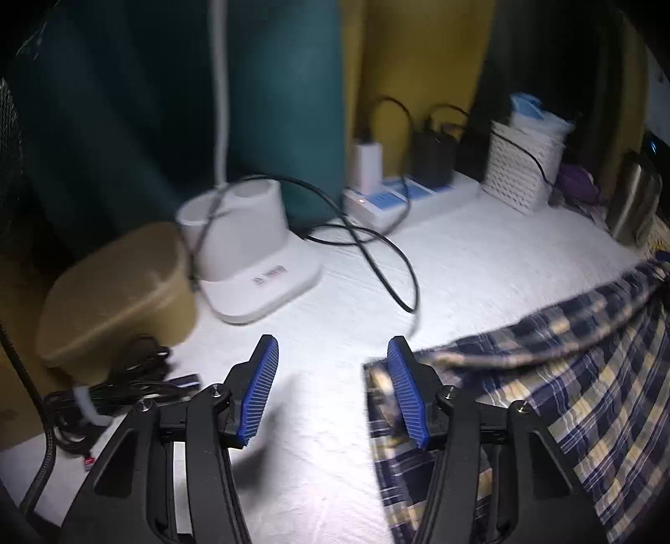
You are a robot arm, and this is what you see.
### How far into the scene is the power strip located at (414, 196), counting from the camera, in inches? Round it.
Close to 11 inches.

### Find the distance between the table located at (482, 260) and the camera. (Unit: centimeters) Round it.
23 centimeters or so.

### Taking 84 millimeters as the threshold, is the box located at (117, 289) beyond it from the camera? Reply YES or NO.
YES.

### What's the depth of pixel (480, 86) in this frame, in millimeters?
About 230 millimeters from the camera.

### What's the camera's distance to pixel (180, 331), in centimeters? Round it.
Somewhere near 17 centimeters.

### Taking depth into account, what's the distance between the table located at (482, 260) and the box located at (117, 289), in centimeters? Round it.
approx 33 centimeters

